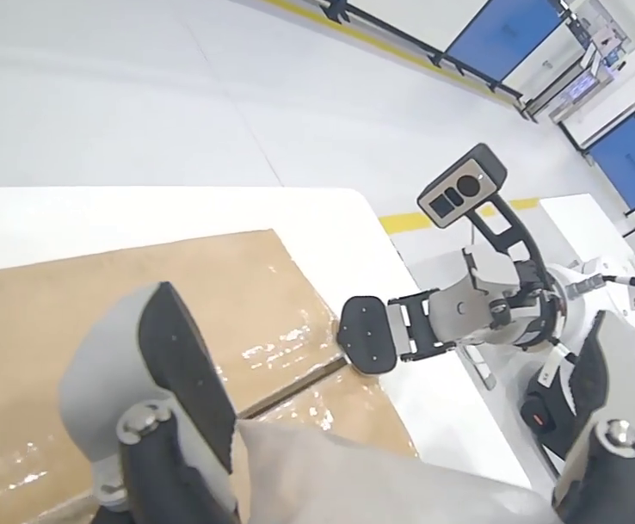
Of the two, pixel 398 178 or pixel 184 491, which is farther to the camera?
pixel 398 178

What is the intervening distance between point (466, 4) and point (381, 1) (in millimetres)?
919

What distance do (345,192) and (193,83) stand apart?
1325 millimetres

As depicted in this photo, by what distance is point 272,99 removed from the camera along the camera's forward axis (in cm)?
204.2

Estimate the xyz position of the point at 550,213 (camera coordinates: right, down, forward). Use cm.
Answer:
(81.4, -17.5, 134.8)

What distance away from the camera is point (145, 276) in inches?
10.10

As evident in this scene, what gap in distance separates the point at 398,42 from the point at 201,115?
263.0cm

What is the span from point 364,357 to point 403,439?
2.72 inches

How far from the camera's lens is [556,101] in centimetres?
567.1

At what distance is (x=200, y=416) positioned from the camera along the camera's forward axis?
9.7cm

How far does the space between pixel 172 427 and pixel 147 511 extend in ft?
0.051

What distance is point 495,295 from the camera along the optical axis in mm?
250

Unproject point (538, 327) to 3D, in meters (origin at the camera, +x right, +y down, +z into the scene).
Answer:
(0.164, 0.048, 0.282)

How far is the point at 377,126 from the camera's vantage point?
2540 mm

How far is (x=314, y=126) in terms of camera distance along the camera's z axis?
2134mm

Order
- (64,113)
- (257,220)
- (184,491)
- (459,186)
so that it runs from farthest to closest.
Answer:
(64,113) > (257,220) > (459,186) > (184,491)

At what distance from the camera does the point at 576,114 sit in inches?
224.29

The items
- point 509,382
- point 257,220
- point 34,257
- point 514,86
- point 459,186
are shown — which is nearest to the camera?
point 459,186

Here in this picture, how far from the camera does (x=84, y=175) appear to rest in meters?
1.268

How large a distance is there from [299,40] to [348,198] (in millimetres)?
2176

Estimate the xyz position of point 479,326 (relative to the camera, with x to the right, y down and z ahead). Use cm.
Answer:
(11.0, 4.4, 26.4)

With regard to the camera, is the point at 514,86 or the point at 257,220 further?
the point at 514,86

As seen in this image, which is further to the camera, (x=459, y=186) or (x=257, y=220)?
(x=257, y=220)
